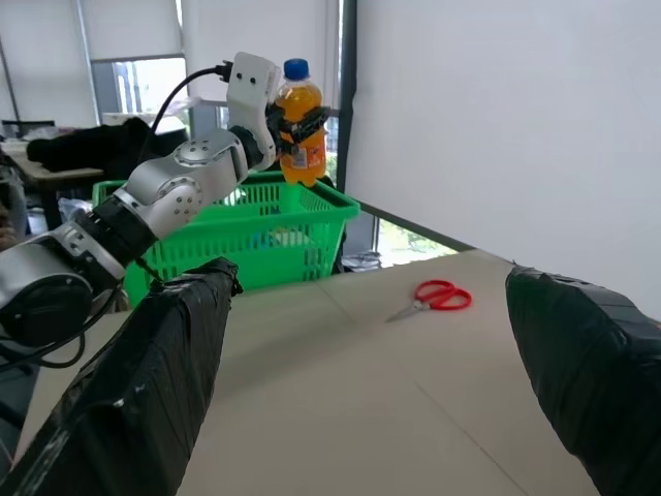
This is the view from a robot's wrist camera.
The spot at pixel (343, 58) — depth? Answer: The spot at pixel (343, 58) is at a depth of 1.094 metres.
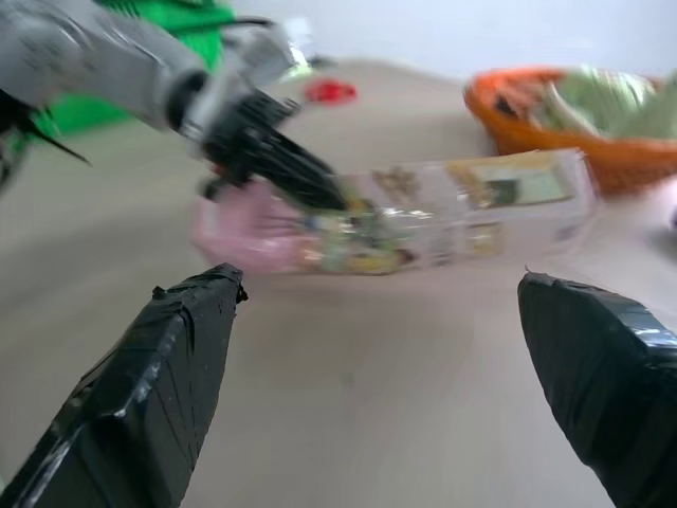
The spot at pixel (326, 205) — depth? Answer: The spot at pixel (326, 205) is at a depth of 0.282 metres.
